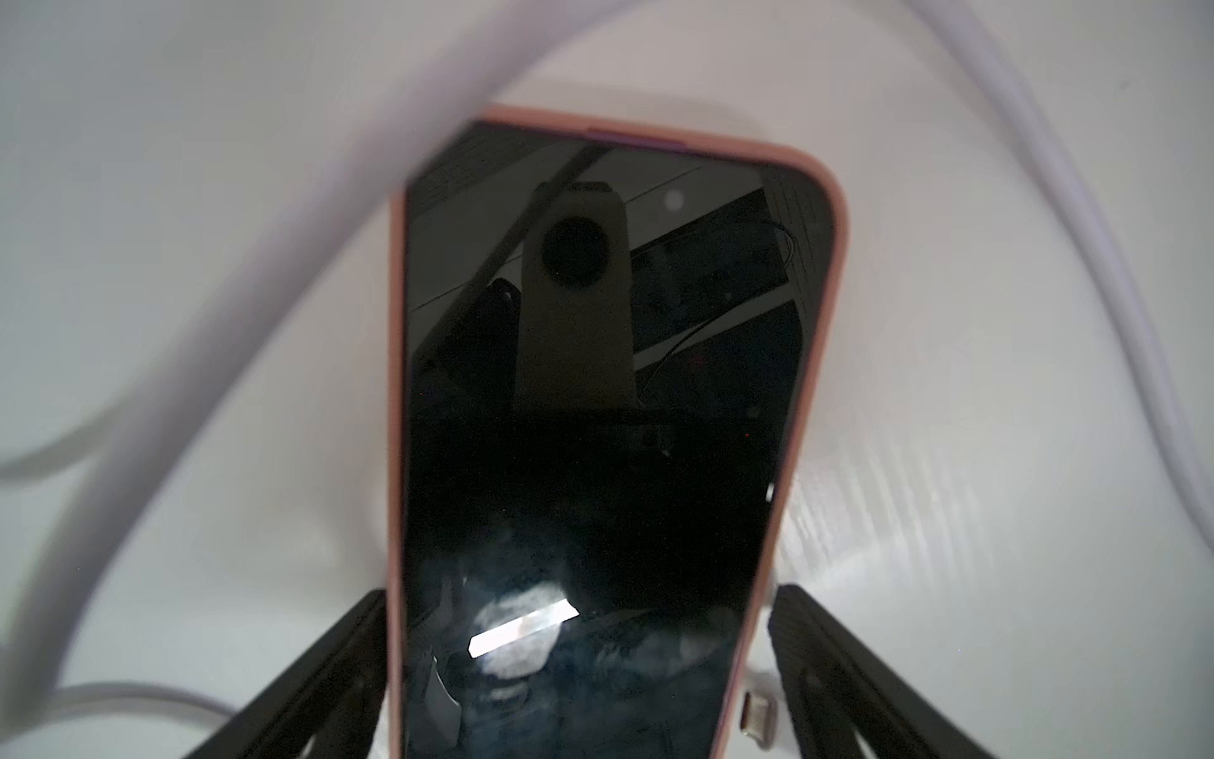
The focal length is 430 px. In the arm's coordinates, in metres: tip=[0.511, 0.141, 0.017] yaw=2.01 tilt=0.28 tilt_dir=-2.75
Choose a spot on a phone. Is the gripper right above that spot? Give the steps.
Phone: pixel (617, 264)
Going straight down, the gripper lands at: (591, 616)
Offset right in the image ≈ 0.004 m
Offset up in the image ≈ 0.071 m
Image right, in the arm's axes = (cos(yaw), sin(yaw)) = (cos(2.01), sin(2.01)) = (-0.425, 0.905)
Image up, in the arm's axes = (-sin(yaw), cos(yaw)) = (-0.905, -0.425)
Move = offset right × image right + offset up × image up = 0.004 × (-0.425, 0.905) + 0.071 × (-0.905, -0.425) = (-0.066, -0.027) m
Target = tip + move = (0.511, 0.141) + (-0.066, -0.027) = (0.445, 0.114) m
Distance to move = √((-0.066)² + (-0.027)²) = 0.071 m
Lined up (within 0.02 m)? 0.071 ≥ 0.02, so no
